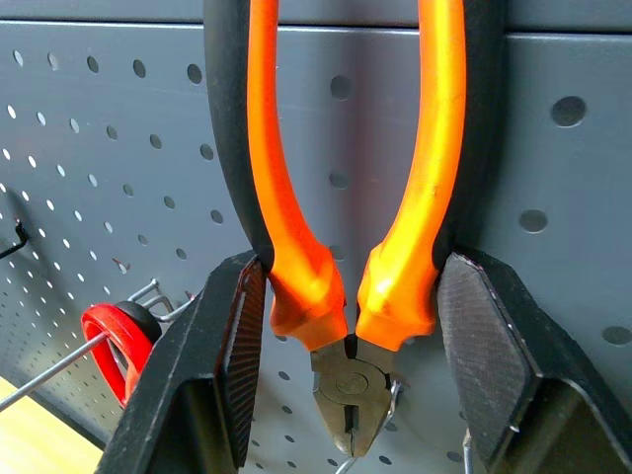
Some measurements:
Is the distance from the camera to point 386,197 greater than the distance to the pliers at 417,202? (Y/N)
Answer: Y.
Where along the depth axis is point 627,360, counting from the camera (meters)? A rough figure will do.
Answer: Approx. 0.10 m.
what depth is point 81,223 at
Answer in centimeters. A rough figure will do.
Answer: Approx. 19 cm.
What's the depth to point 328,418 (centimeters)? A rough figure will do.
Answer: Approx. 12 cm.
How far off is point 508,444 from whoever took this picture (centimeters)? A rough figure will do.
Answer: Approx. 6 cm.
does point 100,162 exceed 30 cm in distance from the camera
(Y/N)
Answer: N.
